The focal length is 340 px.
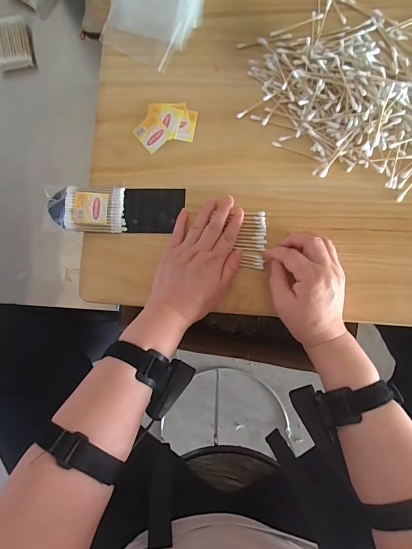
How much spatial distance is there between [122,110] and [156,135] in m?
0.060

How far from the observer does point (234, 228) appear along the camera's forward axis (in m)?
0.428

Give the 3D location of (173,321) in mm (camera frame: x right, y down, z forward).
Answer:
(-37, 54, 383)

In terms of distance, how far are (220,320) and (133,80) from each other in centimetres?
53.6

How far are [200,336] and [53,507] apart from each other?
22.02 inches

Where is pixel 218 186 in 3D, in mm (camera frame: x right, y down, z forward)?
(17, -117, 446)

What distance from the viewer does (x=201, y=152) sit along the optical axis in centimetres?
45.2

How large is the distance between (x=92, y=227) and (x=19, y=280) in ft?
0.534

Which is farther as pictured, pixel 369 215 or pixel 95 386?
pixel 369 215

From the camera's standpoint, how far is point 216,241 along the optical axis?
0.420 metres

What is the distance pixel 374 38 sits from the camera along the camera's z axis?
0.441m

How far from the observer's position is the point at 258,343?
804 mm

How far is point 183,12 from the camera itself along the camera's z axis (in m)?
0.449

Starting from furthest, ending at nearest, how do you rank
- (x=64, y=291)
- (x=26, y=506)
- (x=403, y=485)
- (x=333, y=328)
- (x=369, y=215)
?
1. (x=64, y=291)
2. (x=369, y=215)
3. (x=333, y=328)
4. (x=403, y=485)
5. (x=26, y=506)

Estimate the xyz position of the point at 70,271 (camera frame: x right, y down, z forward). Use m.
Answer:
(-0.206, -0.004, 0.509)

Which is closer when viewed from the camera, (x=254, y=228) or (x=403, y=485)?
(x=403, y=485)

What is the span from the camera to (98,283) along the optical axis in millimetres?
450

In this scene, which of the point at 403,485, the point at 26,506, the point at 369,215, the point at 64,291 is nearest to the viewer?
the point at 26,506

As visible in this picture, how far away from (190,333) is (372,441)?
512 mm

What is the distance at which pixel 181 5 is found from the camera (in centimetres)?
44.7

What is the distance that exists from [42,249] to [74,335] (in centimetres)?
16.6

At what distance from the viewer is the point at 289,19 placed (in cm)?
45.2

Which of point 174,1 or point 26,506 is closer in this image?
point 26,506
